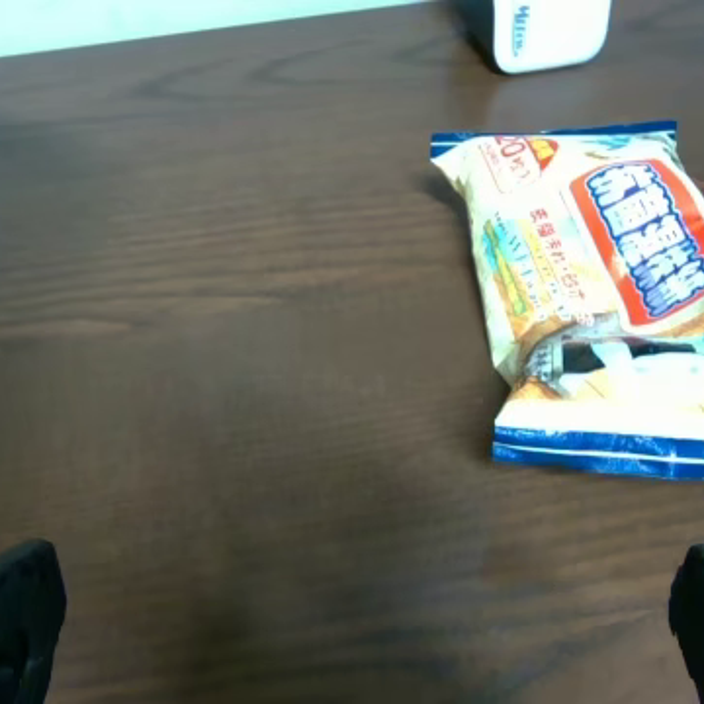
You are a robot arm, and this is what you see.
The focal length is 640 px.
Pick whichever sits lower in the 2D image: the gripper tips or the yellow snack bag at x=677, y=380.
The gripper tips are lower in the 2D image.

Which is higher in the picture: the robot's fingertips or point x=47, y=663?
The robot's fingertips are higher in the picture.

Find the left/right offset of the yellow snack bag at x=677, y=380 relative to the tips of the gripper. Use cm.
It comes to 10.4 cm to the right.

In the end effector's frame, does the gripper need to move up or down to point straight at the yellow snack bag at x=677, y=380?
Shift down.

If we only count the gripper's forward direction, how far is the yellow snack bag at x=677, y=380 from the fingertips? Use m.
Looks like 0.113 m.

